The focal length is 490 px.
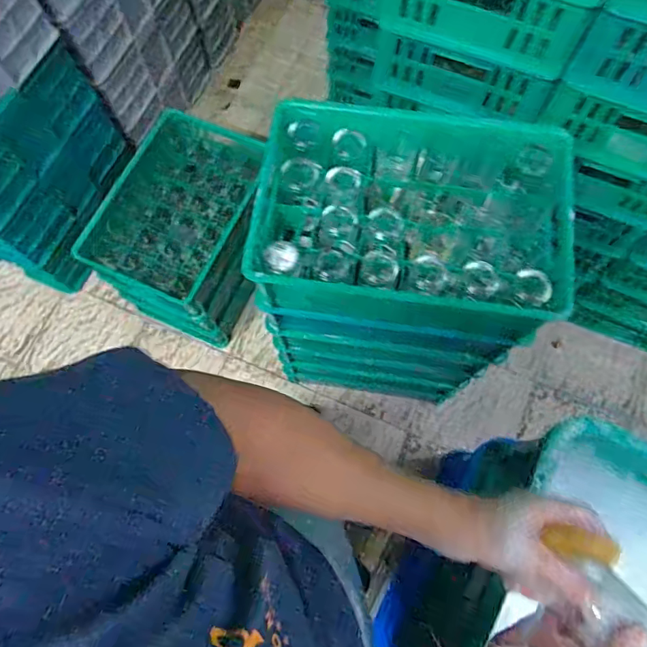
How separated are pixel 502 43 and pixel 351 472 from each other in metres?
0.774

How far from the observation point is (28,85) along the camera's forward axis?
3.861 feet

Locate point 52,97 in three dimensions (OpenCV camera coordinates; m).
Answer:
(-0.697, -0.580, 1.256)

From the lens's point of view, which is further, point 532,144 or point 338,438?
point 532,144

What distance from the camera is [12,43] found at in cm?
109.3

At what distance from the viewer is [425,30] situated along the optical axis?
857 millimetres

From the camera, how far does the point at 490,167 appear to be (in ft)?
2.742

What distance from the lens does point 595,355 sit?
1.490 metres

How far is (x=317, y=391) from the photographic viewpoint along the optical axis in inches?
58.07

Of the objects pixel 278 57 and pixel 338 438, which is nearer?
pixel 338 438

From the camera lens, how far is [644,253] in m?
1.135

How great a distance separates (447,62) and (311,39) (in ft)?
4.363

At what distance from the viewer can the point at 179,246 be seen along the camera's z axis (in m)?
1.302

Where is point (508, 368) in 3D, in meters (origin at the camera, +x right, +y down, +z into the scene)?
(0.564, 0.138, 1.493)

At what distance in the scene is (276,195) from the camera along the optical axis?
0.821 meters

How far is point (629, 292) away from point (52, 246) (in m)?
1.647

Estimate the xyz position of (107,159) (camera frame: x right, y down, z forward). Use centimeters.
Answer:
(-67.2, -50.9, 152.1)

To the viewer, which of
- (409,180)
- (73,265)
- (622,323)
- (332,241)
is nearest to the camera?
(332,241)

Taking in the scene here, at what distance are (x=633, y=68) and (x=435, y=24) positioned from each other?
1.062 feet

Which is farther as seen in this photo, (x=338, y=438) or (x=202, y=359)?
(x=202, y=359)

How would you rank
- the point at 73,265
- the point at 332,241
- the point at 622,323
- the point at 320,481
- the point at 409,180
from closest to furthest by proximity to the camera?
the point at 320,481, the point at 332,241, the point at 409,180, the point at 622,323, the point at 73,265

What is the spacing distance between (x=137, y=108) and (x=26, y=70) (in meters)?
0.449

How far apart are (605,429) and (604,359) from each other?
3.439 ft
